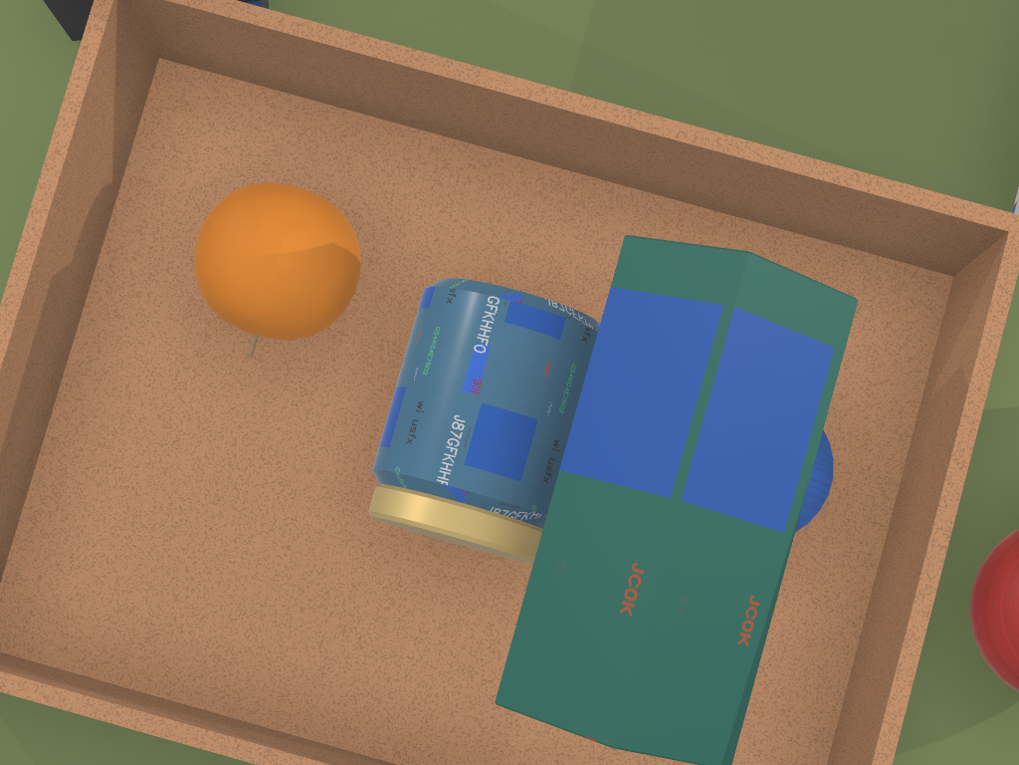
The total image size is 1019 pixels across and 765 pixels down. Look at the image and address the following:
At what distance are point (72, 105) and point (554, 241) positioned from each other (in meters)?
0.24

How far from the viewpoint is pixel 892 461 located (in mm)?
1054

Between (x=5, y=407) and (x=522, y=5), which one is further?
(x=522, y=5)

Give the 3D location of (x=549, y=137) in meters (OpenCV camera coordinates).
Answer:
(0.018, -0.108, 1.012)

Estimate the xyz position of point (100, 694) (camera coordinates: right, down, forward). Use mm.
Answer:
(-170, 129, 951)

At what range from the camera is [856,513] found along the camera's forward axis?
1051mm

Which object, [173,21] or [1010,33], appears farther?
[1010,33]

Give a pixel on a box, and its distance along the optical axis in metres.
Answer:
(677, 500), 0.905 metres

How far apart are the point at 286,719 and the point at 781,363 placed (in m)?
0.29

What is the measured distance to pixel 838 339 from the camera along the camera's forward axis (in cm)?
95.4

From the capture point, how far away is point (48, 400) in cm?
104.1

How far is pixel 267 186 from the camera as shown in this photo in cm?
100.8

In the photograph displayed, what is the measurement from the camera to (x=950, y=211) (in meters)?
0.95

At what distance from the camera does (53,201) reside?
0.95 m

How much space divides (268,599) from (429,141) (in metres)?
0.22

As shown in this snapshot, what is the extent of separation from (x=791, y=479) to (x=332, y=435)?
226mm

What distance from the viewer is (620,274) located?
0.96 meters

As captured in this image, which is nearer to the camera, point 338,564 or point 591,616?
point 591,616
